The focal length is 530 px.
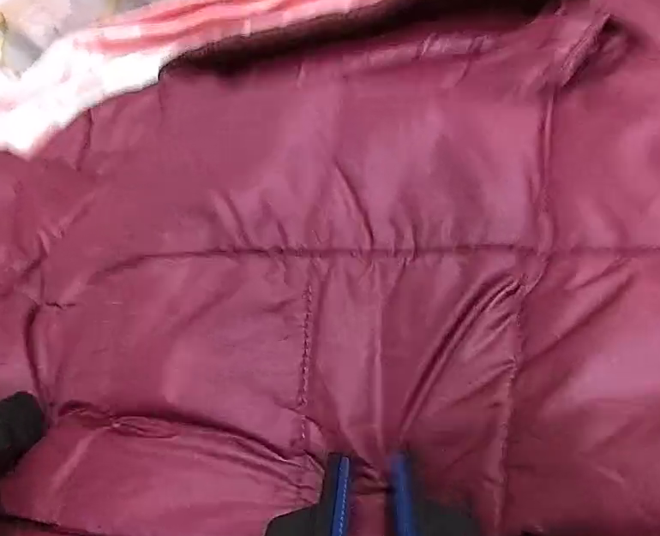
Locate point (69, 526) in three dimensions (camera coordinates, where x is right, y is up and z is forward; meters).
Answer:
(-0.082, -0.075, 0.133)

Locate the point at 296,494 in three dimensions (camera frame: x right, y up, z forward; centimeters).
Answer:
(-0.9, -5.8, 12.8)

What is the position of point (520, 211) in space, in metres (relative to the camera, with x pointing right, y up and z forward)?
(0.059, 0.018, 0.157)

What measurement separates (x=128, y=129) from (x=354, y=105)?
0.523 feet

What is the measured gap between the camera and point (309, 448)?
135 millimetres

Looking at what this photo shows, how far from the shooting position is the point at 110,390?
0.166 metres

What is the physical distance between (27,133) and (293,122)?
321 mm

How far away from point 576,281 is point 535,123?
7.0 cm

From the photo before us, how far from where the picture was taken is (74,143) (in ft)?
1.039

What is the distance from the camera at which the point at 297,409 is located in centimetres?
14.2

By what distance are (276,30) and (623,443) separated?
26.8 cm

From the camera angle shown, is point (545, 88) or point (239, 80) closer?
point (545, 88)

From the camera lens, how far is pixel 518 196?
0.160 metres

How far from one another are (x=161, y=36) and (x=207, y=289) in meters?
0.349

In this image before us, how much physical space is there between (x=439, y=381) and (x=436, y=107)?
0.115 meters

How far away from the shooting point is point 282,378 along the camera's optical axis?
14.9cm

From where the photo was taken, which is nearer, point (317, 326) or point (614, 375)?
point (614, 375)

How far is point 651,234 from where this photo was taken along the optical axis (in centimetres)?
13.9

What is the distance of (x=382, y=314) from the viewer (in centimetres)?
15.1

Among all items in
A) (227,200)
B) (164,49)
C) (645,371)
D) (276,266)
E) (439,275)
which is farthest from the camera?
(164,49)

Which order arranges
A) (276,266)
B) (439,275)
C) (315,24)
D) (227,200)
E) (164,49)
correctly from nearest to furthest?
1. (439,275)
2. (276,266)
3. (227,200)
4. (315,24)
5. (164,49)

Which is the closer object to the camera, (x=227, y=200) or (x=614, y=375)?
(x=614, y=375)

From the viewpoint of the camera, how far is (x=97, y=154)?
1.000 ft
